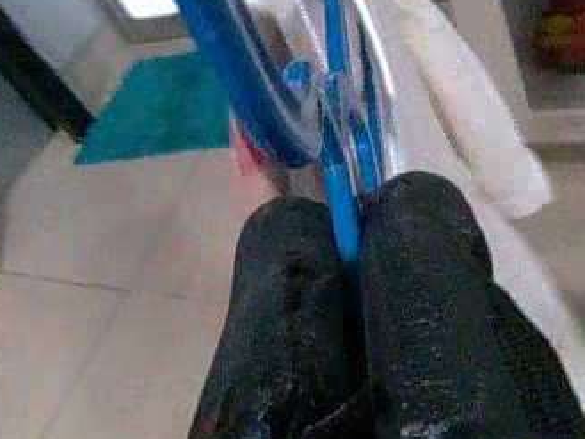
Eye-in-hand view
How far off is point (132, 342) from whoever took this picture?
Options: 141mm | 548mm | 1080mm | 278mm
1080mm

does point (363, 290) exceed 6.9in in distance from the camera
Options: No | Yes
No

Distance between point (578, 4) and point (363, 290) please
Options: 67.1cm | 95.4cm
95.4cm

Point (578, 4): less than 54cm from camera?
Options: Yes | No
No

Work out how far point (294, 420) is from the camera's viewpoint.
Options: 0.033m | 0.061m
0.061m

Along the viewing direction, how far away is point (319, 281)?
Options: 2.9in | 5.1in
2.9in

